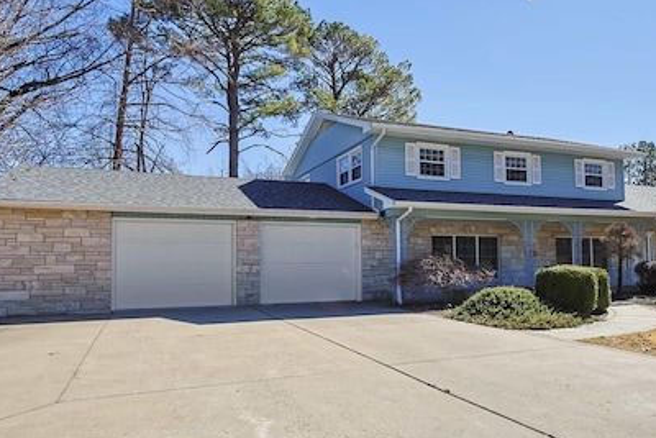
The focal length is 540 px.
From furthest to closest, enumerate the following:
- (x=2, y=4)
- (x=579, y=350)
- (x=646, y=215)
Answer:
(x=646, y=215) → (x=579, y=350) → (x=2, y=4)

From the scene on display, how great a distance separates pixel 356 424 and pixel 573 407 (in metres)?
2.04

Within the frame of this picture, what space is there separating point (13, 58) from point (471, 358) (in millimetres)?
6111

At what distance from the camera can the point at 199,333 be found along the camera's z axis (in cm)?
976

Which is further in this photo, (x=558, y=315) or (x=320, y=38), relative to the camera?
(x=320, y=38)

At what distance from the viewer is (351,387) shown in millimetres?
5725

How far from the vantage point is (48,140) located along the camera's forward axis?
19.0m

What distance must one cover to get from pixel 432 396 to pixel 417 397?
16 cm

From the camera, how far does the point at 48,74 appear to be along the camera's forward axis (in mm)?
19215

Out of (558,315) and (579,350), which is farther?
(558,315)

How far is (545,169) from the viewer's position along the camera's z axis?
57.9 feet

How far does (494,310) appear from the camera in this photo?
10.9m

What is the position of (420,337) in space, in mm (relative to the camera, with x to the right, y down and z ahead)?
(1596, 2001, 9021)

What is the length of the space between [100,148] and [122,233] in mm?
9107

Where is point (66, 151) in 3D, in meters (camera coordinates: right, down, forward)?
(-9.27, -2.42, 20.59)

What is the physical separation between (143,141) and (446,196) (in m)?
13.0

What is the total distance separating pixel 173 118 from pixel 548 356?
18612mm

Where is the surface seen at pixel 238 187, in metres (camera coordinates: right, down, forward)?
(-2.55, -0.92, 16.29)

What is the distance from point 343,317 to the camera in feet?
38.7

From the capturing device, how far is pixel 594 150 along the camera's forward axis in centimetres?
1786

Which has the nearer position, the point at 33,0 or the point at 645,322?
the point at 33,0

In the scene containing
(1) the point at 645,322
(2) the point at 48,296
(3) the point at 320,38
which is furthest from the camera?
(3) the point at 320,38

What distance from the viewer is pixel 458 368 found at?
6.56 meters
